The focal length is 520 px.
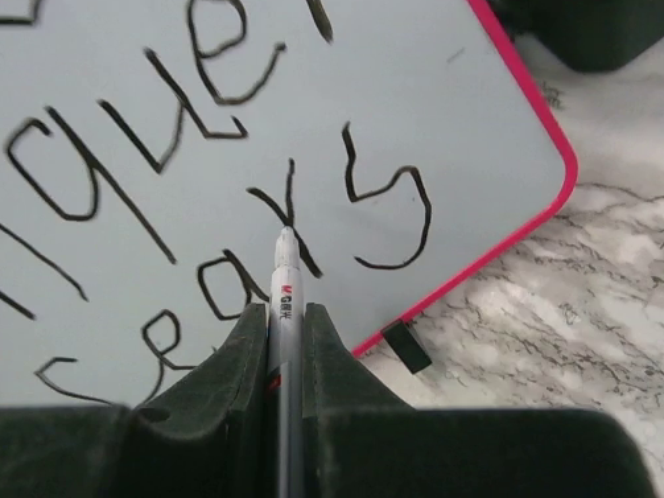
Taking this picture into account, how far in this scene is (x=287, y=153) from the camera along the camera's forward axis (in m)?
0.23

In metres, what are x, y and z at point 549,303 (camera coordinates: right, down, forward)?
(0.114, 0.028, 0.275)

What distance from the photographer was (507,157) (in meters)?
0.24

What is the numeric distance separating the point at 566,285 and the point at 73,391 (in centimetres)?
26.8

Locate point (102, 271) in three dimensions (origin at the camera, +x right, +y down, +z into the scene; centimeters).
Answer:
(-10.9, 1.1, 24.2)

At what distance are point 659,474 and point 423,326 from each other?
272mm

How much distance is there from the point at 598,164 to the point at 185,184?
0.706 ft

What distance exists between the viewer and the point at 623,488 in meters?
0.03

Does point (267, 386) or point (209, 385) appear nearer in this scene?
point (209, 385)

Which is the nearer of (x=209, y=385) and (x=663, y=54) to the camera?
(x=209, y=385)

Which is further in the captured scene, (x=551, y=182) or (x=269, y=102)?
(x=551, y=182)

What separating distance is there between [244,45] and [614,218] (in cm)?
20.4

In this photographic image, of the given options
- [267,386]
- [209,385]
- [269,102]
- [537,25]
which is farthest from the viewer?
[537,25]

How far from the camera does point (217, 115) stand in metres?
0.21

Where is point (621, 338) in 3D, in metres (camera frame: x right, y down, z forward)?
(0.141, 0.044, 0.257)

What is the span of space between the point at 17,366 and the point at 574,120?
1.079 feet

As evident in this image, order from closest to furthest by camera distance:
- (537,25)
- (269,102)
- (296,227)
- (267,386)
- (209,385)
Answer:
1. (209,385)
2. (267,386)
3. (269,102)
4. (296,227)
5. (537,25)

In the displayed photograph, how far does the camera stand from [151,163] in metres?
0.22

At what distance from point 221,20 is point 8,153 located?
104 mm

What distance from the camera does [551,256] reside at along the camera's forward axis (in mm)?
280

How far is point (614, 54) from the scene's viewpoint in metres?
0.27

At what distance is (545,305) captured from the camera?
0.904 feet

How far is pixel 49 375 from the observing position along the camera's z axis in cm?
26.6
